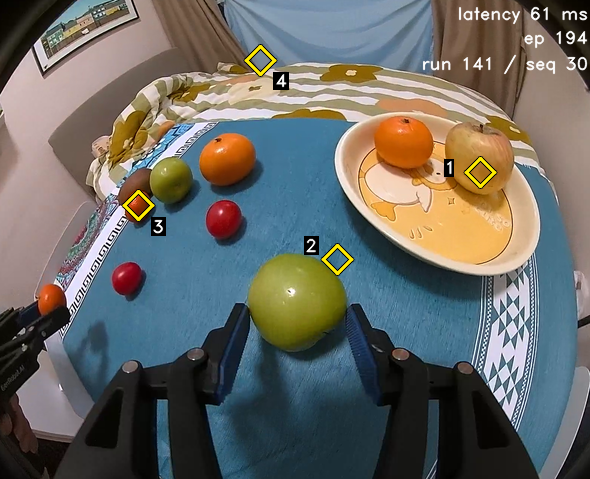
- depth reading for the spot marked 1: 13.5 cm
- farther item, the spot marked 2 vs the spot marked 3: The spot marked 3
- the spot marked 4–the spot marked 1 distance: 169.7 cm
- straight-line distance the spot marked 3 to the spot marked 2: 22.9 cm
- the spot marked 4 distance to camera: 125.2 cm
